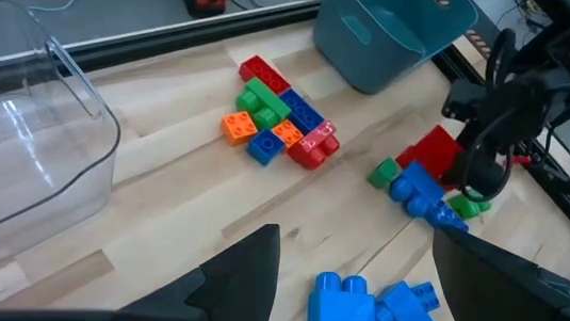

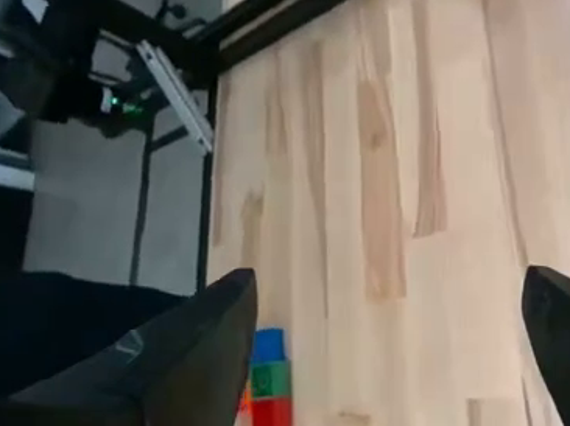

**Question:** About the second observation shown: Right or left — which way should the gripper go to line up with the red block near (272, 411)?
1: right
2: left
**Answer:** 2

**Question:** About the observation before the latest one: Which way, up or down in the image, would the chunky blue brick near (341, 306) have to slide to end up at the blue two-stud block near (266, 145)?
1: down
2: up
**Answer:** 2

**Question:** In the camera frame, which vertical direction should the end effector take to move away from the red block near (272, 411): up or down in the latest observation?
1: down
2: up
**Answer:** 2

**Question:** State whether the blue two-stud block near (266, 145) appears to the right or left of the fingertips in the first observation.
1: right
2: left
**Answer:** 2

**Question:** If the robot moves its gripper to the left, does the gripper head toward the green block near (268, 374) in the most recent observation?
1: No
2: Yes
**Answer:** 2

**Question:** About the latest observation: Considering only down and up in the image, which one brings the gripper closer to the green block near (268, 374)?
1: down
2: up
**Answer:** 1

